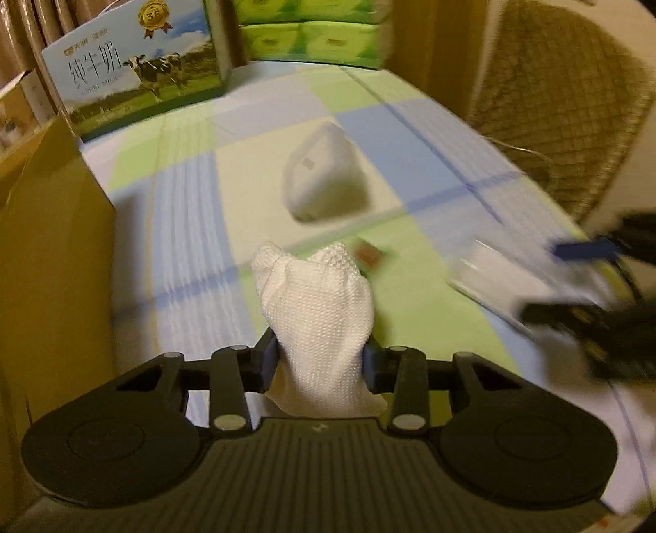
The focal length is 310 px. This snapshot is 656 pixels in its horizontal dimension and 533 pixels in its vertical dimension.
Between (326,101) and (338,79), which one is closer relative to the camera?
(326,101)

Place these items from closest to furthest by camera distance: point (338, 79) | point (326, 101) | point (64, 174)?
point (64, 174)
point (326, 101)
point (338, 79)

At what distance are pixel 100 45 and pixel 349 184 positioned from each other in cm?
42.4

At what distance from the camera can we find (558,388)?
0.150 meters

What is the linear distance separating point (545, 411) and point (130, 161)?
1.447 ft

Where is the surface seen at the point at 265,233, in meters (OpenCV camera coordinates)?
(-0.044, -0.022, 0.243)

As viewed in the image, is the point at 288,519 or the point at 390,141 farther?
the point at 390,141

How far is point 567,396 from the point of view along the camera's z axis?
0.145 meters

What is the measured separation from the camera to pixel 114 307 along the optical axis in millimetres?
211

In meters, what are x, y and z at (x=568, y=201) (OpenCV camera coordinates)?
(0.565, -0.136, 0.515)

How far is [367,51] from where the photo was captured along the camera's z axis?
0.397m

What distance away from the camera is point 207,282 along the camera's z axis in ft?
0.724

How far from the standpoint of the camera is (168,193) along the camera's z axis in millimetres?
283

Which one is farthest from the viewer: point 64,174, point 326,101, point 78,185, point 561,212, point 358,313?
point 326,101

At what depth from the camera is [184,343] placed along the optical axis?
194 mm

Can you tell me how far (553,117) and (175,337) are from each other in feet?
2.571

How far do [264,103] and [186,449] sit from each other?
41.5cm

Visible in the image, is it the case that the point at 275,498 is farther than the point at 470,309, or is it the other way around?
the point at 470,309

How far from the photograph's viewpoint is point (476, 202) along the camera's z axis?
0.823 ft

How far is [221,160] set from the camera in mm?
306

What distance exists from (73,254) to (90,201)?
0.075m

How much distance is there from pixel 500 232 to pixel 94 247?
349mm

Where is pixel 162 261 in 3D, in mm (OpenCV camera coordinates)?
(-133, 1, 235)
